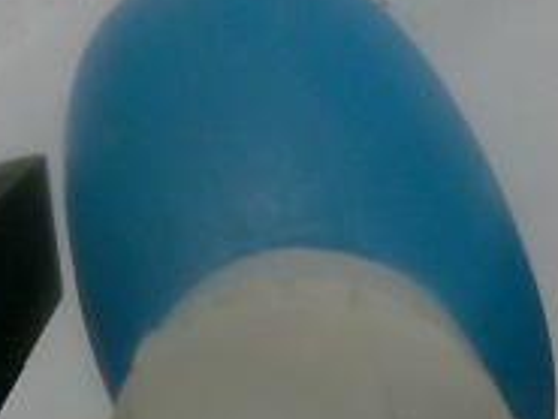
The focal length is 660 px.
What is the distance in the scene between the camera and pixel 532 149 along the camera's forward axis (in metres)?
0.227

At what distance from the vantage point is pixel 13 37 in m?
0.229

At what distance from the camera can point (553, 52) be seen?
0.719 ft

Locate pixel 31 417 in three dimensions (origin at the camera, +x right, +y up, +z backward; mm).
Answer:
(-98, -82, -260)

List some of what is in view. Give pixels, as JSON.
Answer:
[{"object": "bottle", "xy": [285, 155]}, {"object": "white cap", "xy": [315, 408]}]

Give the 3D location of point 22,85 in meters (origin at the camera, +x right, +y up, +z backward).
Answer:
(-0.093, 0.045, -0.233)

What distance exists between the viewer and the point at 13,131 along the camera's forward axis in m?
0.236

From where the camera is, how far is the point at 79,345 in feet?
0.827

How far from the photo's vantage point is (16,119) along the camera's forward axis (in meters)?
0.235

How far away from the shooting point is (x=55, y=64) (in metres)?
0.230

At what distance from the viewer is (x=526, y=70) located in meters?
0.221
